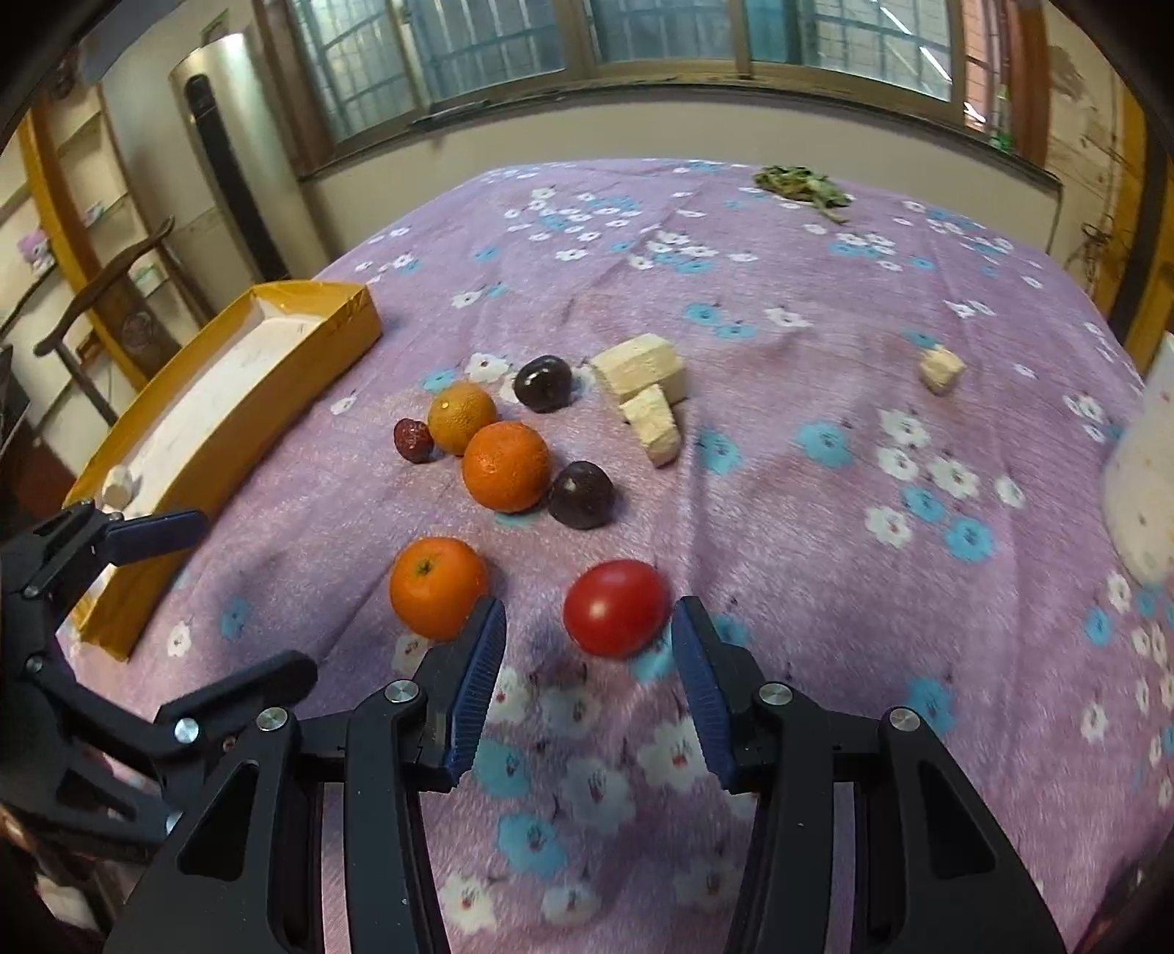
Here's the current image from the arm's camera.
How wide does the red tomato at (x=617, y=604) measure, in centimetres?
3.1 centimetres.
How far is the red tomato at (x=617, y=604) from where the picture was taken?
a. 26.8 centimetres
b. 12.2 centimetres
b
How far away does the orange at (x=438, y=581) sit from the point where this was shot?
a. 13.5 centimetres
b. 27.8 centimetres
a
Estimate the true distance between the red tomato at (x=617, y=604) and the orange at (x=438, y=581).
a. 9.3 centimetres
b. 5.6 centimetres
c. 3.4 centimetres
b
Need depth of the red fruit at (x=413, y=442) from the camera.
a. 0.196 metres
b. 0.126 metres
a
